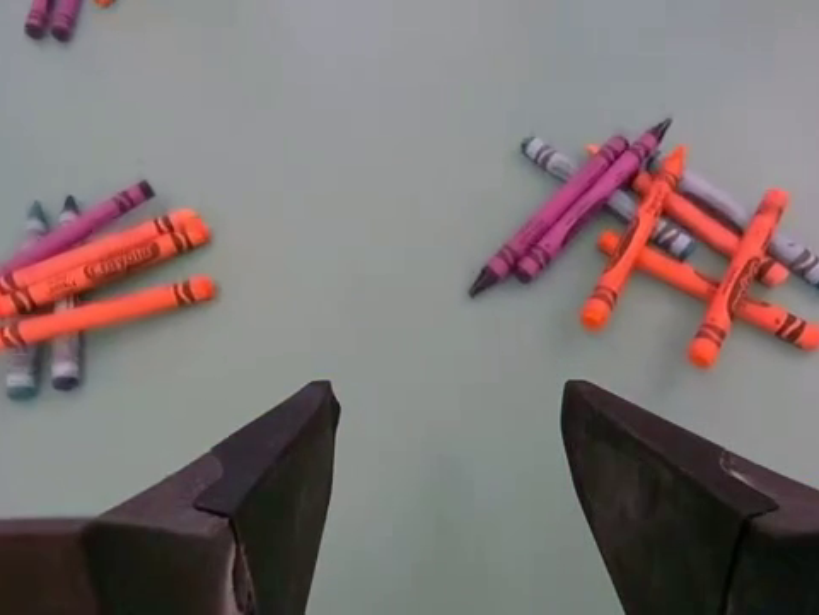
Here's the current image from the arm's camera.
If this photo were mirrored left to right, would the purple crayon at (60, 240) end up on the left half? no
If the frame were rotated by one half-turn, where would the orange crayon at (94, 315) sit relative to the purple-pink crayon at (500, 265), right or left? right
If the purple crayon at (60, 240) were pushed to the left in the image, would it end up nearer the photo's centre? no
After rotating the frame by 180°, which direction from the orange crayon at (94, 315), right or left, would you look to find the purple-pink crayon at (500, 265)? left
